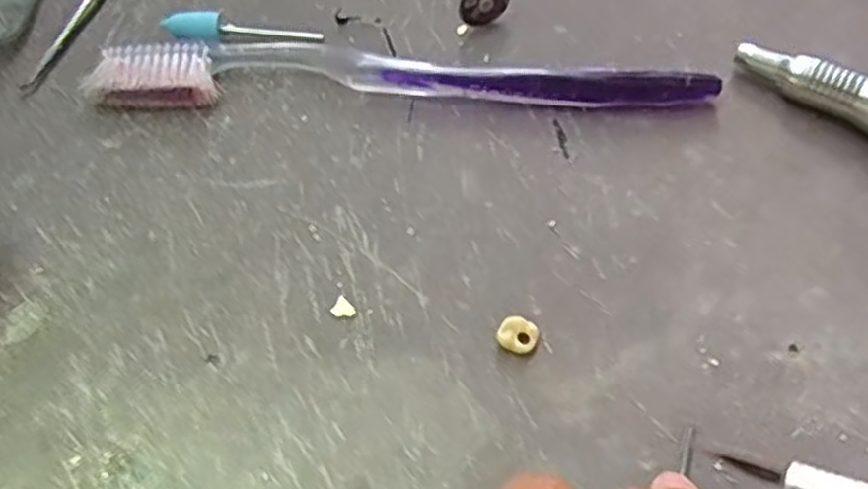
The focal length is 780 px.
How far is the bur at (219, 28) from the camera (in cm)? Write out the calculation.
Edge pixels: (168, 32), (320, 33)
Real span parallel to the image plane ≈ 4.9 cm
Apparent span = sqrt((320 - 168)^2 + (33 - 32)^2) = 152 px
Distance from the camera = focal length * real span / apparent span = 780 * 4.9 / 152 = 25.1 cm
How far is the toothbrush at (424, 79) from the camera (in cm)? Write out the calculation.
Edge pixels: (85, 79), (722, 79)
Real span parallel to the image plane ≈ 19.7 cm
Apparent span = 722 - 85 = 637 px
Distance from the camera = focal length * real span / apparent span = 780 * 19.7 / 637 = 24.1 cm
